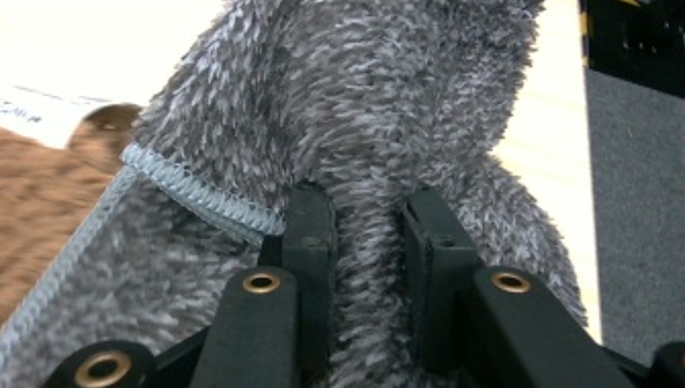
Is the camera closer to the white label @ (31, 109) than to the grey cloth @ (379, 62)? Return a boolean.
false

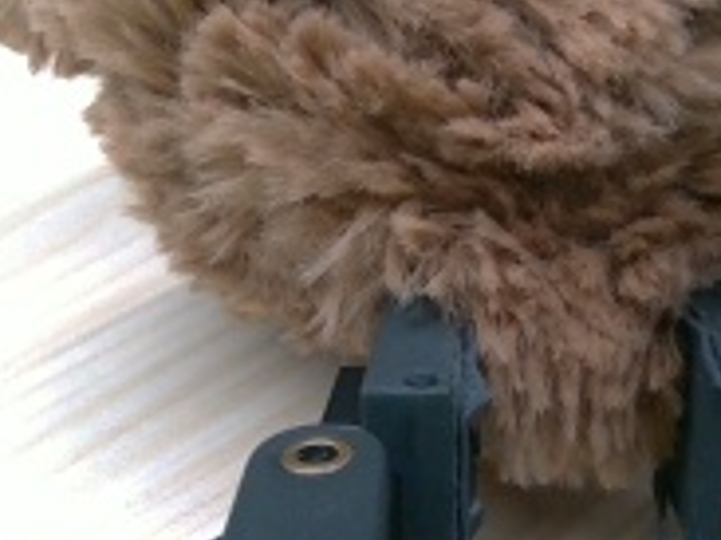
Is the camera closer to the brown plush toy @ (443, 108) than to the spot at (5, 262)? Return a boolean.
true

